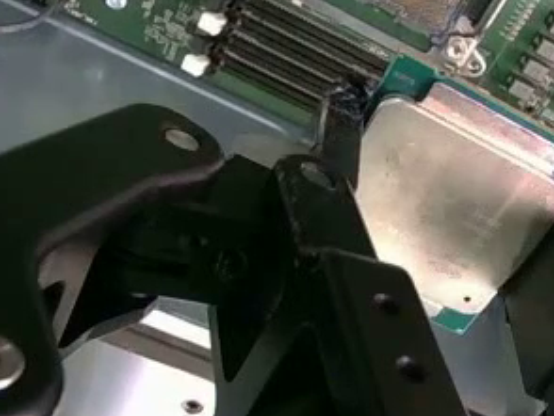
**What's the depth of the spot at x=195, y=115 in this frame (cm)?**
32.2 cm, roughly.

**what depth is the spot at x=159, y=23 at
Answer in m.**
The spot at x=159, y=23 sits about 0.330 m away.

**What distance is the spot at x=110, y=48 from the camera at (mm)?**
Depth: 333 mm.

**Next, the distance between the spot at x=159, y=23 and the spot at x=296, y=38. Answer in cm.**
Around 5.9 cm, point to point.

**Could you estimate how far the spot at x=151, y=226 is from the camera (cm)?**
That's 10.4 cm.

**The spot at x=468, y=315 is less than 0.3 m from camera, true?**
yes

